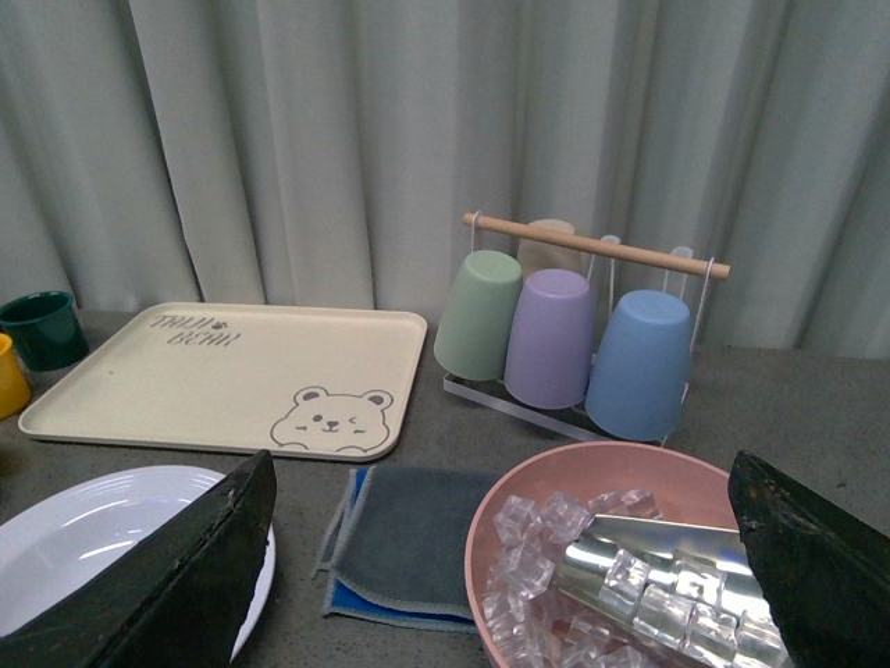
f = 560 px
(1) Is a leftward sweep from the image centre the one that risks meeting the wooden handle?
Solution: no
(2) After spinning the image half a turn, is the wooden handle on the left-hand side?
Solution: yes
